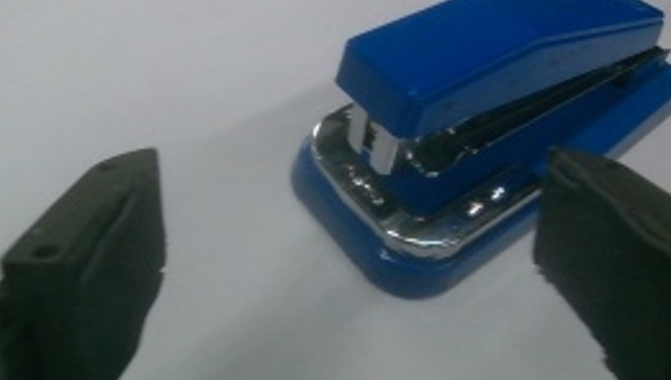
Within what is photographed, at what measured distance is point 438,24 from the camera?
0.410 feet

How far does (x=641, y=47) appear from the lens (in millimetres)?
173

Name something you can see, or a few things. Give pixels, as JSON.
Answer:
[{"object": "stapler", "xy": [489, 116]}]

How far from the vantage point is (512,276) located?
0.152 meters

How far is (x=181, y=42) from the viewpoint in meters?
0.201

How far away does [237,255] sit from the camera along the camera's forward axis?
14.9 cm

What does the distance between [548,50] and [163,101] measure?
11.8cm

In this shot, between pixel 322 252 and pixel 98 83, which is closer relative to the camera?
pixel 322 252

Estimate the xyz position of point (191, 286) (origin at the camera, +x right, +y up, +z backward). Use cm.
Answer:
(-3.7, -2.5, -14.2)

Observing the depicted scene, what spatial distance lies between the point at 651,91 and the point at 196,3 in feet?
0.548

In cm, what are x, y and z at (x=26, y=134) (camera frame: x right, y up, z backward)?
(-9.7, 1.7, -16.8)

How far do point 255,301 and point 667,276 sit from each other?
0.310 ft

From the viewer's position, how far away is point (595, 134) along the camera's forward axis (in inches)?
6.83

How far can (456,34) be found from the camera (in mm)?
124

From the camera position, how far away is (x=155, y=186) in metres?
0.090

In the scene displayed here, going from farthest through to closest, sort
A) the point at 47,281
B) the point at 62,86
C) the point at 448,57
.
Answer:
the point at 62,86 > the point at 448,57 > the point at 47,281

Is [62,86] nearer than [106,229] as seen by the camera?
No

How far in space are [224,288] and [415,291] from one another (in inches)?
1.89
